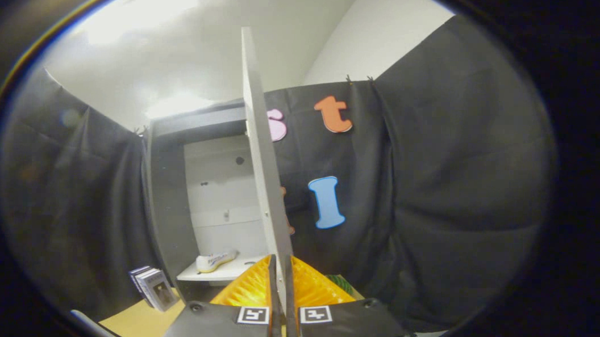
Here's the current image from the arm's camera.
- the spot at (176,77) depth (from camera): 142.6 cm.
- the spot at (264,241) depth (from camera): 75.0 cm.
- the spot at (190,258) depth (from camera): 55.0 cm.
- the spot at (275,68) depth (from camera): 181.5 cm.
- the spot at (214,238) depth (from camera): 70.2 cm.
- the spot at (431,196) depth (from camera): 67.1 cm.
